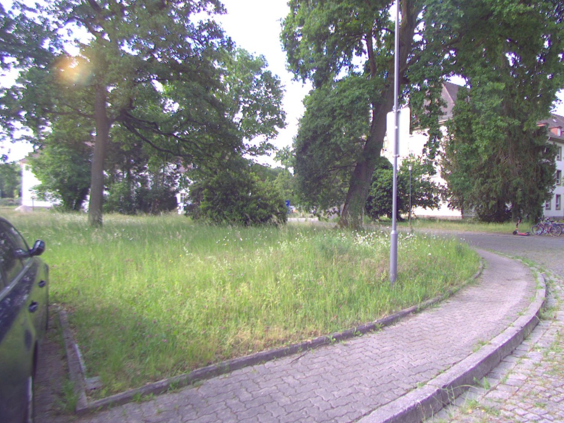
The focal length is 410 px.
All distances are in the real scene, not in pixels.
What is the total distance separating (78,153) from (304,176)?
30953 millimetres

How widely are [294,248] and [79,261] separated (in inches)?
141

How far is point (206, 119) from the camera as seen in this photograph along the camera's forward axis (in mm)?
21303

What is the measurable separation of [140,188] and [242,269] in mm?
37801

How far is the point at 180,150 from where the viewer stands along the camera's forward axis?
1024 inches

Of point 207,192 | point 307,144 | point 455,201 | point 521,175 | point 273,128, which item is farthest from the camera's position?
point 273,128

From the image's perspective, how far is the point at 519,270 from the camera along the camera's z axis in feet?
31.6

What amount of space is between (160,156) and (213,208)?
524cm

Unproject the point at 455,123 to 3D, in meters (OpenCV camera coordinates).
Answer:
(6.41, -3.13, 14.56)

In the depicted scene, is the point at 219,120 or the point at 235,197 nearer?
the point at 219,120

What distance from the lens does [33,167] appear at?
39876 mm

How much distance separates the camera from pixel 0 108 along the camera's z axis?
55.6 ft

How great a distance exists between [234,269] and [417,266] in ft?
11.2

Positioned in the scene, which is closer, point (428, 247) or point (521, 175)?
point (428, 247)

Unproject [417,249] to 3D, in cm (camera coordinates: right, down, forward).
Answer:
(282, 76, 825)

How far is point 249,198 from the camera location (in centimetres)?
2562

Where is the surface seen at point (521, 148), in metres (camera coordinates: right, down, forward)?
(18.76, -4.75, 30.73)

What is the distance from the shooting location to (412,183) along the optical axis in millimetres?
38759

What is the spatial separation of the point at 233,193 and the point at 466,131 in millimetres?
14917

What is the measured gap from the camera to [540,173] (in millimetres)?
30920

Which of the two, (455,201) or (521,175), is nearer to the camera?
(521,175)

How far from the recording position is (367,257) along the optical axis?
22.9 ft

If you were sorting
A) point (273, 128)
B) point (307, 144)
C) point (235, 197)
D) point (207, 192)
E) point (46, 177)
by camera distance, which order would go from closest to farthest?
point (307, 144) → point (207, 192) → point (235, 197) → point (273, 128) → point (46, 177)
